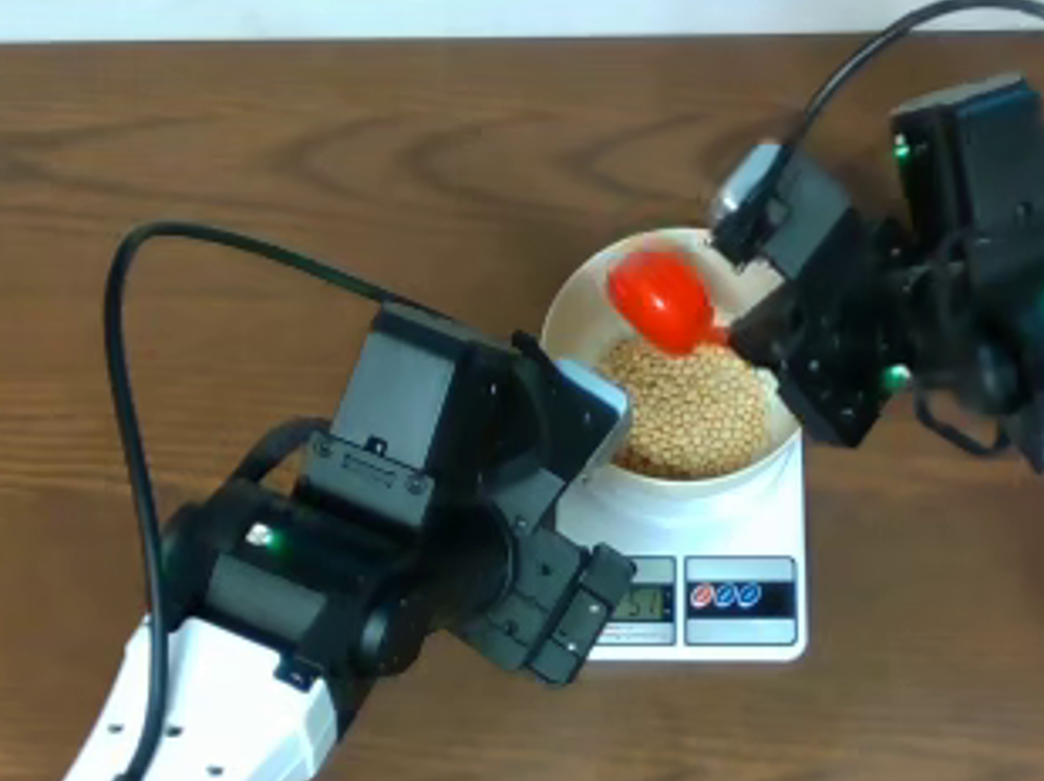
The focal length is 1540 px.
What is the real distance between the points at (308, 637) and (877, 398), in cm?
36.6
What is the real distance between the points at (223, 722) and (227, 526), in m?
0.07
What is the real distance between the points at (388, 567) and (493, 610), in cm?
16.9
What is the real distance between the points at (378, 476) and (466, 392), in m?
0.04
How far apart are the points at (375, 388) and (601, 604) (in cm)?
17.5
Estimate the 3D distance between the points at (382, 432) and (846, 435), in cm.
27.8
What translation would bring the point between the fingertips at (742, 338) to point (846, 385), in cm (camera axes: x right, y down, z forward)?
4.1, 3.7, -8.7
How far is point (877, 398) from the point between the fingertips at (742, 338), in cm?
10.3
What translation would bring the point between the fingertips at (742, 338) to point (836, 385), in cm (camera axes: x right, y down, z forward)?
3.6, 3.7, -9.0
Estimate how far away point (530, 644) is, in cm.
66.8
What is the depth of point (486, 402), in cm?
56.7
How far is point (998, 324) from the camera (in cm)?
59.5
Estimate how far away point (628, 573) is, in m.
0.68
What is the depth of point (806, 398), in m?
0.73
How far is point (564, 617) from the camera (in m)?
0.68
